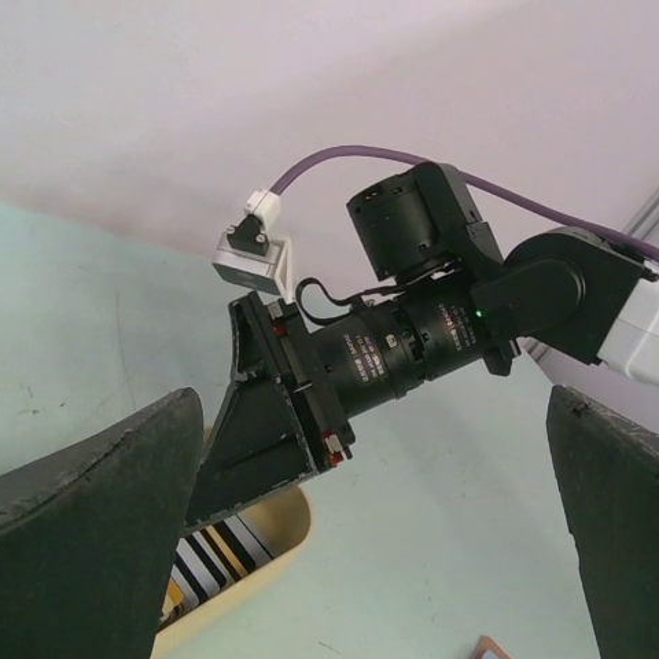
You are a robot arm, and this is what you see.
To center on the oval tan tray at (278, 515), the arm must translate left.
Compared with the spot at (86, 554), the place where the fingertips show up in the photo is higher.
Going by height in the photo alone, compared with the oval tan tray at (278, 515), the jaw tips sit higher.
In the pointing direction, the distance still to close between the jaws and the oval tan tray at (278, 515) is 7.5 cm.
